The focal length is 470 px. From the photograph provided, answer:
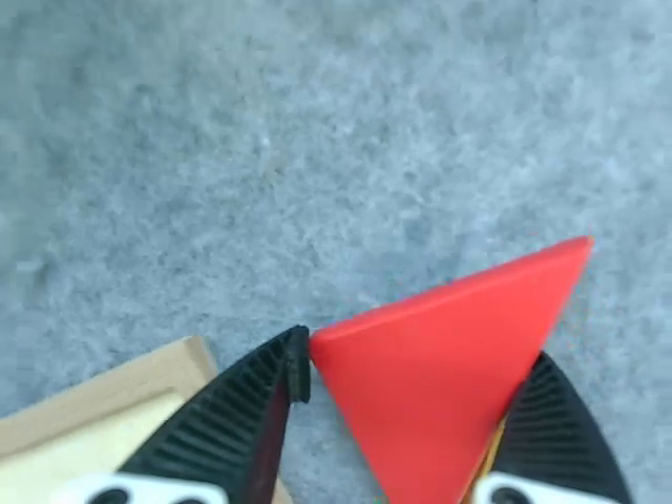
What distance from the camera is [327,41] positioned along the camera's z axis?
11.4 centimetres

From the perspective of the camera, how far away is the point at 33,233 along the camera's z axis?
140 millimetres

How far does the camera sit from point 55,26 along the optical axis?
125 millimetres

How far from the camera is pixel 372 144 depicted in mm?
117

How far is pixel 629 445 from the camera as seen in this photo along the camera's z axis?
0.12 meters

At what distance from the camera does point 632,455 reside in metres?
0.12

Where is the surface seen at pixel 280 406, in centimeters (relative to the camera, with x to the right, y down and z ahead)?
(-1.4, 3.3, 10.1)

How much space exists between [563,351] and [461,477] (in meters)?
0.04

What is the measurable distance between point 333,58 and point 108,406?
0.378ft

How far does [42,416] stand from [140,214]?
7.1cm

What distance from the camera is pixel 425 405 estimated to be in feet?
0.38

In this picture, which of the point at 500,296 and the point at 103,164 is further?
the point at 103,164

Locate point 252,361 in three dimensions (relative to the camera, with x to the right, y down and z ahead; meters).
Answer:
(-0.021, 0.024, 0.104)

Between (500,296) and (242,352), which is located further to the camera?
(242,352)

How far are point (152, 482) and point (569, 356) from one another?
99 mm

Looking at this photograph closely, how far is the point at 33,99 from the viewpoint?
0.428 ft
